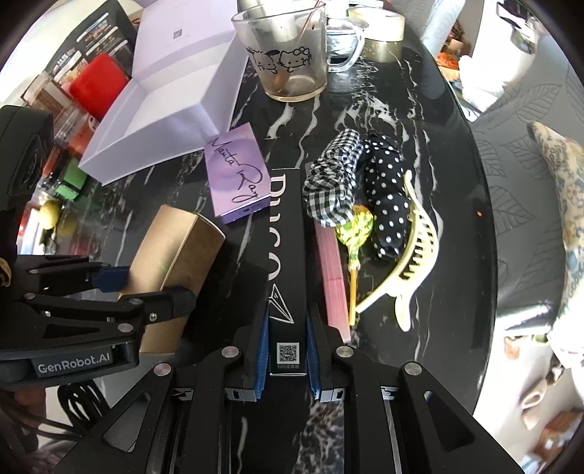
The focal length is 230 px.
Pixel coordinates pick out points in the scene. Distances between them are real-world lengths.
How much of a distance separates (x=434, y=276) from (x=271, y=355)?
124 mm

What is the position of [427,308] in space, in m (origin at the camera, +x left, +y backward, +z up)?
(-0.099, -0.132, -0.042)

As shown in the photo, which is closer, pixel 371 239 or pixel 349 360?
pixel 349 360

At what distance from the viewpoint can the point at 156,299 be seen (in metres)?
0.11

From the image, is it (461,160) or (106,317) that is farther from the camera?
(461,160)

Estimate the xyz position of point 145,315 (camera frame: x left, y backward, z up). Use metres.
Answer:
(0.074, -0.097, -0.035)

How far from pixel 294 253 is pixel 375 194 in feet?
0.24

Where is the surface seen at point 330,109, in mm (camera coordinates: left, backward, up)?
(-44, -195, 142)

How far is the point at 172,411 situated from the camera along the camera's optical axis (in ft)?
0.17

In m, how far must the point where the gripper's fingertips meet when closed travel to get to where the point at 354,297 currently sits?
0.04

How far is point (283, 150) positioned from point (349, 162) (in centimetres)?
7.1

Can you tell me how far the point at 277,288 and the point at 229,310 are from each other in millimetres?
68

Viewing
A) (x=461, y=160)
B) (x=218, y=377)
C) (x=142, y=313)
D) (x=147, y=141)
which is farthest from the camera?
(x=147, y=141)

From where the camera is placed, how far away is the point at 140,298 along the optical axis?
10.0cm

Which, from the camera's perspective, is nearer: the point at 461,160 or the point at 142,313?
the point at 142,313

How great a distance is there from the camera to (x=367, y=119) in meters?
0.18

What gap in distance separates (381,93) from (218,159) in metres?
0.19

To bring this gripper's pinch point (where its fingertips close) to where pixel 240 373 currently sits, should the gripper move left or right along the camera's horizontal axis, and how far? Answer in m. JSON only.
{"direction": "left", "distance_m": 0.018}

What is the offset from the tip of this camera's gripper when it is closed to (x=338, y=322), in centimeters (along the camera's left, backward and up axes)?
(-3.0, -0.2, -0.9)

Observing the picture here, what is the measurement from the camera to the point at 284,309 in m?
0.11

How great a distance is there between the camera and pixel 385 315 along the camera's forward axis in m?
0.14

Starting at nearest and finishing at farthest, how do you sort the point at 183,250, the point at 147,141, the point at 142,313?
the point at 142,313 < the point at 183,250 < the point at 147,141

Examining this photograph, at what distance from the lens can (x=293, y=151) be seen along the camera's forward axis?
188mm

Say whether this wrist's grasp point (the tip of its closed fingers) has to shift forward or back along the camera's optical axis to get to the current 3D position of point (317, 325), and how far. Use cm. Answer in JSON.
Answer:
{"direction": "back", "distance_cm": 3.3}

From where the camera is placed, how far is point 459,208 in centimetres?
14.5

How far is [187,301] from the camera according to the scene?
0.426 feet

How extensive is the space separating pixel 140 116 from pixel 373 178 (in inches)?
15.08
